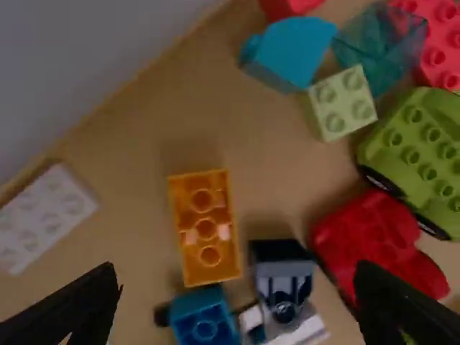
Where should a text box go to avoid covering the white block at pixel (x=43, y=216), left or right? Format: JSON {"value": "right"}
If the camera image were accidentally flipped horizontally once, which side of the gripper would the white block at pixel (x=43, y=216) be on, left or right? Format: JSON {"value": "right"}
